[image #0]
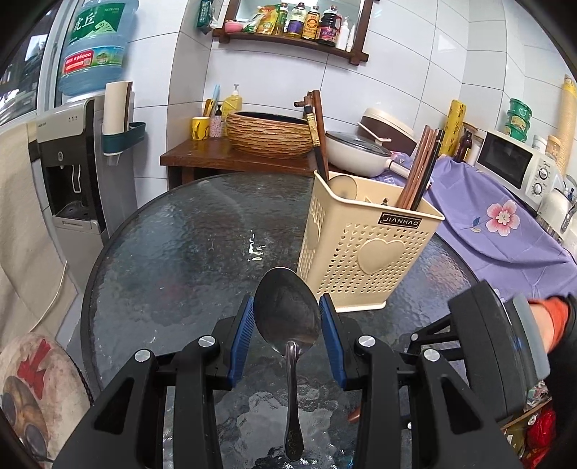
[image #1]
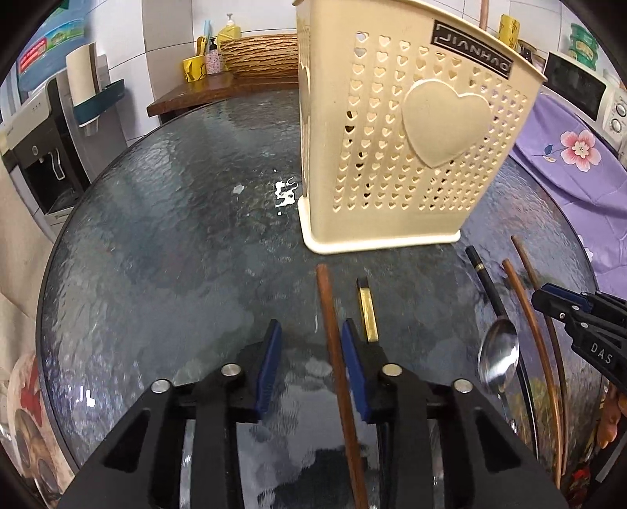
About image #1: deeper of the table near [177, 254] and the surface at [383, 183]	table near [177, 254]
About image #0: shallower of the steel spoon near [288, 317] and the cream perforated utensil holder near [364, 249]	steel spoon
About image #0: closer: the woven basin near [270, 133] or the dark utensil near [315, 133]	dark utensil
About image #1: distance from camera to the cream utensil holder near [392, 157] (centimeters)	10.9
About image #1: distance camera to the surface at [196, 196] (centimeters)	19.9
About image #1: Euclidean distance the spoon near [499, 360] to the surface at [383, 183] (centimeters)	12.5
